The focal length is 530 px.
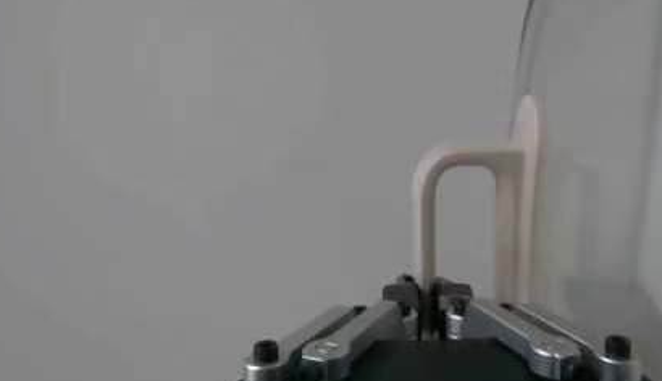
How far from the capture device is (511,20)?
19.57 inches

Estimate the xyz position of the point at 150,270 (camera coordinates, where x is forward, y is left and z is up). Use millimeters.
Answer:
(617, 196, -87)

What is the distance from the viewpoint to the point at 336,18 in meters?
0.51

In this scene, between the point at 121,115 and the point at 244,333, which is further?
the point at 244,333

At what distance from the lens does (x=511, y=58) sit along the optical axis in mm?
509

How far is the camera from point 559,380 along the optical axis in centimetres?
14.3

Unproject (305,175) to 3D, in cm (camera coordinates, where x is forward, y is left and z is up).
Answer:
(56.8, 2.4, 1.6)

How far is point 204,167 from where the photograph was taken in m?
0.57

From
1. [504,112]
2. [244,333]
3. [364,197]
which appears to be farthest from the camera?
[244,333]

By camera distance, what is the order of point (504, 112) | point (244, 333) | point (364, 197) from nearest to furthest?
point (504, 112) < point (364, 197) < point (244, 333)

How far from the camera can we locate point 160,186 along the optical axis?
0.58 m

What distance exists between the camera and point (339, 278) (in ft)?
1.97

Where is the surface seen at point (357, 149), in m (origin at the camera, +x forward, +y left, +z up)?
(0.554, -0.029, 0.043)

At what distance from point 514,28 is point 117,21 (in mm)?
386

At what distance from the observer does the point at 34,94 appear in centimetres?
56.1

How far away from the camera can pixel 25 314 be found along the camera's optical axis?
641mm

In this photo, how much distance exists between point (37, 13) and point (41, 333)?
0.35 metres

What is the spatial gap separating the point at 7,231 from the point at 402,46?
46.4 cm

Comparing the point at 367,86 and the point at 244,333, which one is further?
the point at 244,333

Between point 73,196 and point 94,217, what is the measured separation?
0.099ft

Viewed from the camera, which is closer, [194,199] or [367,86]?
[367,86]

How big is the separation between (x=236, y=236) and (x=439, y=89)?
0.27m

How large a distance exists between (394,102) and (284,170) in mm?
135
